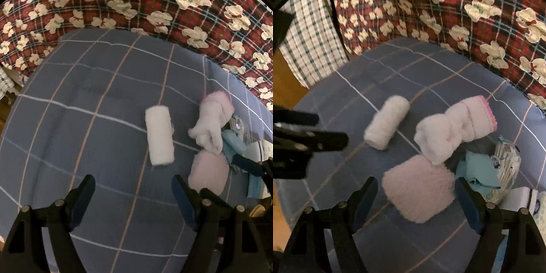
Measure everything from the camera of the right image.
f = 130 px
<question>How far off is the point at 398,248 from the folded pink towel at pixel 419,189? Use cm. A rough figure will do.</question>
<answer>Just about 9 centimeters.</answer>
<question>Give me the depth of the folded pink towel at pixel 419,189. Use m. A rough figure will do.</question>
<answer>It's about 0.12 meters away.</answer>
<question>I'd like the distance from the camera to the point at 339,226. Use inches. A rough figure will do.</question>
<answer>Close to 2 inches.</answer>
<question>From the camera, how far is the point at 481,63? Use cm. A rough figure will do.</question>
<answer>25 centimeters, roughly.</answer>
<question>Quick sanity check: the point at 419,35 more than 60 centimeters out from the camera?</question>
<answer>no</answer>
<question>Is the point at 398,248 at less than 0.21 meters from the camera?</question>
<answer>yes</answer>
